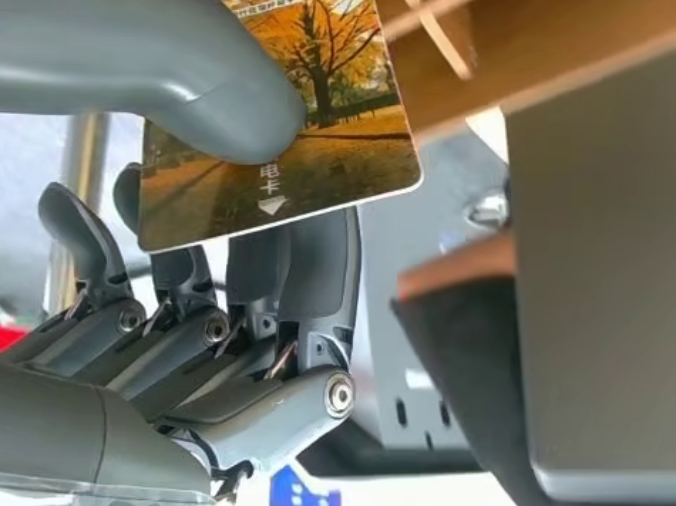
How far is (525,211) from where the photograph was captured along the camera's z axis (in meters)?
0.19

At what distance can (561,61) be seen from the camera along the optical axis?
0.564ft

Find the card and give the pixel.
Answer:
(325, 60)

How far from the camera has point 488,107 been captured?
18.2 centimetres

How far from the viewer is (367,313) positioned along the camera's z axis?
1.10 metres

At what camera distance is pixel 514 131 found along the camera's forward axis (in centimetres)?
20.5

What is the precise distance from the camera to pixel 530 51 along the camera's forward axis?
17.9 cm
